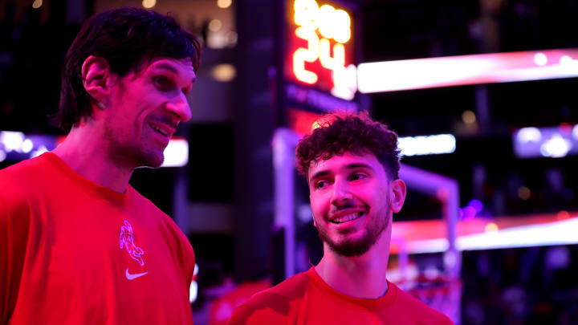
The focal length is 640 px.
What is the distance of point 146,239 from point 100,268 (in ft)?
0.85

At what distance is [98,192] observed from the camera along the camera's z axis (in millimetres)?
1771

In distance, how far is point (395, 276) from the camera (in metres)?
8.55

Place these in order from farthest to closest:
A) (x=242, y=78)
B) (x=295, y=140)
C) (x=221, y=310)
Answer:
(x=242, y=78), (x=221, y=310), (x=295, y=140)

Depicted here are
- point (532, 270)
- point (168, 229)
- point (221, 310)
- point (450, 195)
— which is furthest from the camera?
point (532, 270)

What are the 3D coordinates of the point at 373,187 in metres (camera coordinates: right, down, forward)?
(0.29, 0.09, 2.19)

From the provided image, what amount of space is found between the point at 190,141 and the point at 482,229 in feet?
26.0

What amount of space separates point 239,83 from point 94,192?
1120 cm

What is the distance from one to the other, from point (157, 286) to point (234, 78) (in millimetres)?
11647

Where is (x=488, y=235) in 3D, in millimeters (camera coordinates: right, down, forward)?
(5166, 1892, 16531)

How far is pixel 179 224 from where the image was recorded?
13.0 metres

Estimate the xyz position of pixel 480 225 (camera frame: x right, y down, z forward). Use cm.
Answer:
(495, 162, 1650)

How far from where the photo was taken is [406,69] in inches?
521

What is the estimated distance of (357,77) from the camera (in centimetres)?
615

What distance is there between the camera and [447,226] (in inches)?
316

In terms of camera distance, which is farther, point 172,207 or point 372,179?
point 172,207

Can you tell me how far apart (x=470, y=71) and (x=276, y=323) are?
44.0ft

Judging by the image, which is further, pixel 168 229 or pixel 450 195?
pixel 450 195

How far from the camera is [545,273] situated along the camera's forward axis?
1543cm

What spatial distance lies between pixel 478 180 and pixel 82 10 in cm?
1127

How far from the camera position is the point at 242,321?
204 centimetres

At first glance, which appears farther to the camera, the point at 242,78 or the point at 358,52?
the point at 242,78

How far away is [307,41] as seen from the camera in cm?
532
